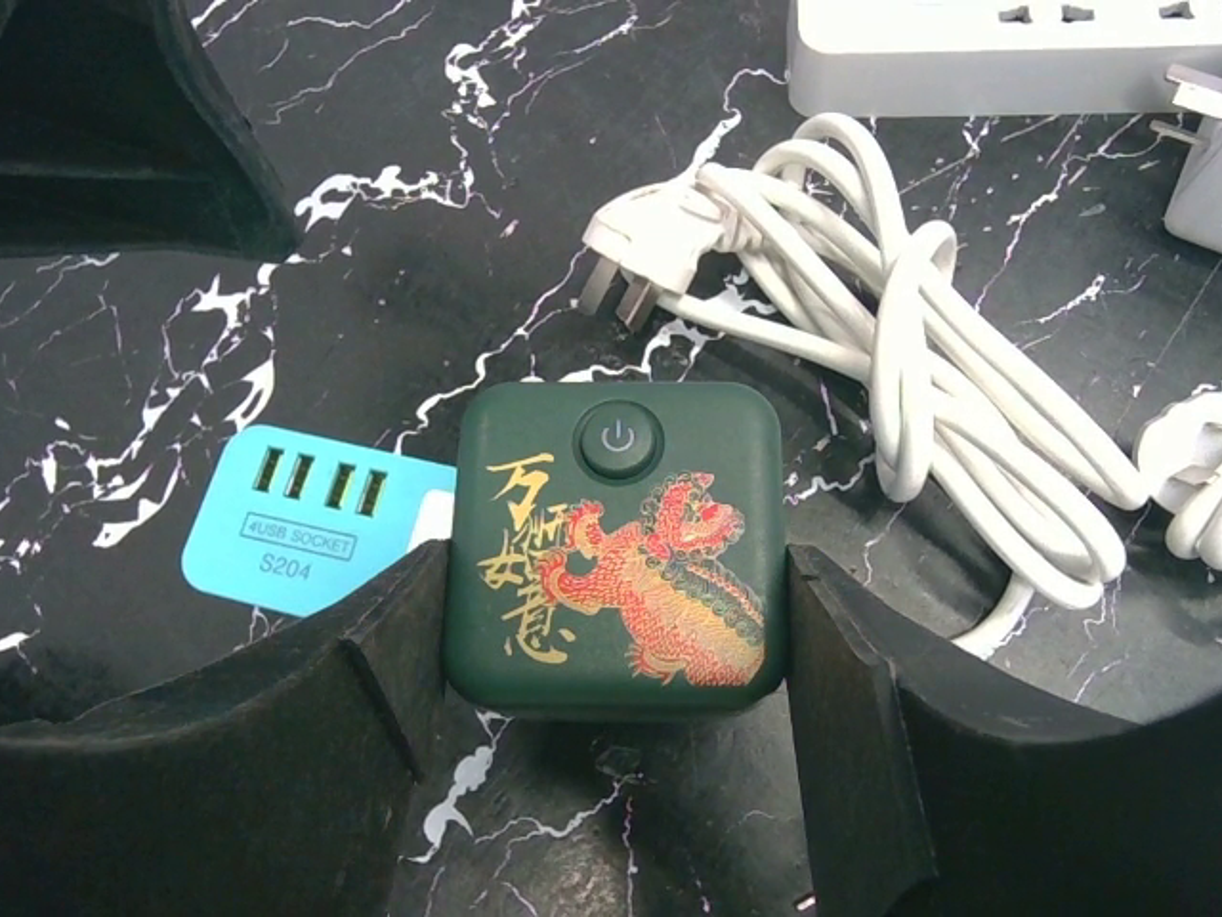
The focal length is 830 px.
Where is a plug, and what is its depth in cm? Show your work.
Pixel: (652, 234)
Edges: (595, 217), (688, 284)
Size in pixels = √((688 − 595)² + (284 − 217)²) = 115 px
Actual size ≈ 3.3 cm
Depth = focal length × actual size ÷ size in pixels = 830 × 3.3 ÷ 115 = 23.8 cm
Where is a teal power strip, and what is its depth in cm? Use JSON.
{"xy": [319, 507], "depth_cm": 22.5}
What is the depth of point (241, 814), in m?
0.072
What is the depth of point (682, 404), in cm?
14.4
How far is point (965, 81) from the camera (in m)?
0.270
